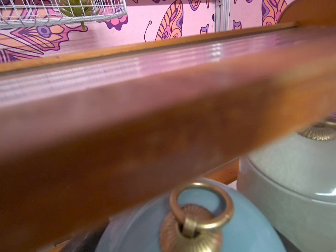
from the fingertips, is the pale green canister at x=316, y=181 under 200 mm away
yes
